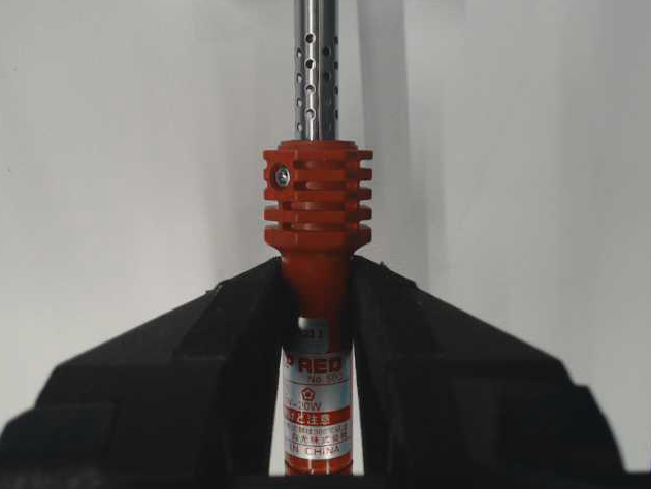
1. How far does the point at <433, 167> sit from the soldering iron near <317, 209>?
6.8 cm
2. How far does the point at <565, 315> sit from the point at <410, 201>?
6.6 cm
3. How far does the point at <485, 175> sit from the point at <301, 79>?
7.6 cm
